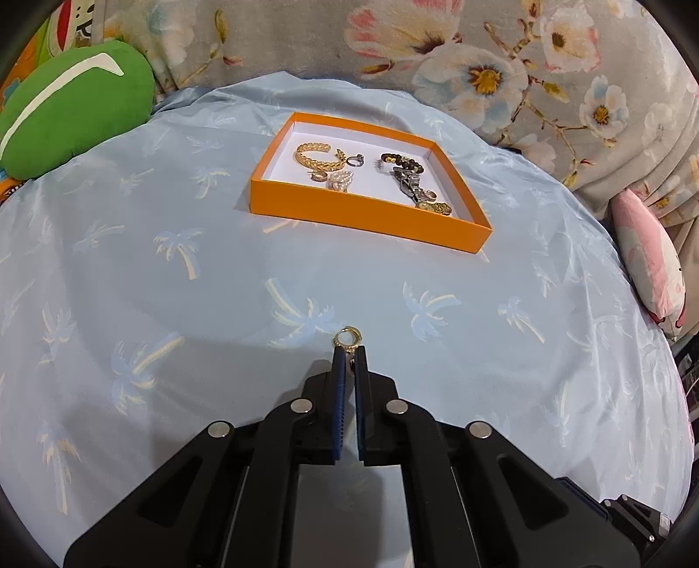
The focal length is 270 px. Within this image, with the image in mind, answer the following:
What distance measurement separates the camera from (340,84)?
13.66 inches

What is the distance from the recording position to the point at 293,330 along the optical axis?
13.9 cm

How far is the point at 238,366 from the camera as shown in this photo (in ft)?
0.39

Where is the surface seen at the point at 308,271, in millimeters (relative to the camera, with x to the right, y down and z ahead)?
(-26, -8, 171)

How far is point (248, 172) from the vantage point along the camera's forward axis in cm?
23.6

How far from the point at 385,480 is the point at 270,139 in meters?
0.36

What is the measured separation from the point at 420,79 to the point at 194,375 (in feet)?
1.72

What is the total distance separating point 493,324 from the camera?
178 mm

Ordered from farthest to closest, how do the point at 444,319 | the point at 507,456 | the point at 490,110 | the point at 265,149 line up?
1. the point at 490,110
2. the point at 265,149
3. the point at 444,319
4. the point at 507,456

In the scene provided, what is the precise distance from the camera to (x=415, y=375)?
5.43 inches

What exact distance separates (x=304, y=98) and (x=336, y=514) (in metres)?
0.46

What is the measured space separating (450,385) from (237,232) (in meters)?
0.17

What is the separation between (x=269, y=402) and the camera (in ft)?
0.36

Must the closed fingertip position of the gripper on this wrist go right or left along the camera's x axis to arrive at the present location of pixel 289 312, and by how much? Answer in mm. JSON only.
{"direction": "left", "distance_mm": 33}

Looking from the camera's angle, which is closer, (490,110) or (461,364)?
(461,364)

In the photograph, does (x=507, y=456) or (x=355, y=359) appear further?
(x=355, y=359)

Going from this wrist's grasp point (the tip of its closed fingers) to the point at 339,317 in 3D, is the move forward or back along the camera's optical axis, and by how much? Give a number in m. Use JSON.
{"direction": "forward", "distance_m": 0.022}

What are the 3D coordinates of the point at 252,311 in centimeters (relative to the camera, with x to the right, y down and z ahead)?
(-5.3, 1.5, 14.1)

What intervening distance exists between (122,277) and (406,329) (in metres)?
0.19

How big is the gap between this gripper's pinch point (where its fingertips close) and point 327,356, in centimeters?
1.2

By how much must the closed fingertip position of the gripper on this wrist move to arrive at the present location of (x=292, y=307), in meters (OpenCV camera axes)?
(-0.032, -0.021, 0.019)

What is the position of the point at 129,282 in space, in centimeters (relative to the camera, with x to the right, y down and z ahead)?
(-13.9, -0.1, 12.8)

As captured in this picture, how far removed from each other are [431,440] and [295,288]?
119 millimetres

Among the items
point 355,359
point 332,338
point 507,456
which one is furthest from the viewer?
point 332,338

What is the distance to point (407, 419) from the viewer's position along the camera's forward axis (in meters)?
0.07

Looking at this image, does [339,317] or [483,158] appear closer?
[339,317]

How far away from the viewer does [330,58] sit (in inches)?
13.38
